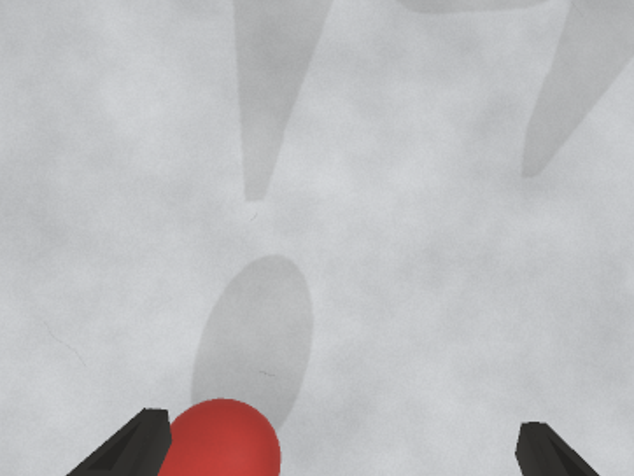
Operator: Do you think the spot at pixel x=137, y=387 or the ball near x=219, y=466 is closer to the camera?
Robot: The ball near x=219, y=466.
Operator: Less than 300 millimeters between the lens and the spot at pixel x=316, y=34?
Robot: Yep.
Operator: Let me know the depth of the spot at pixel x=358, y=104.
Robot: ~207 millimeters.
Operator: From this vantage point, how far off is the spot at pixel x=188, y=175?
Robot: ~201 millimeters.
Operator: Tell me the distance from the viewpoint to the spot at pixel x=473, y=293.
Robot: ~198 millimeters.
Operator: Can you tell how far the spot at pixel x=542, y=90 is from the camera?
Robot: ~211 millimeters.
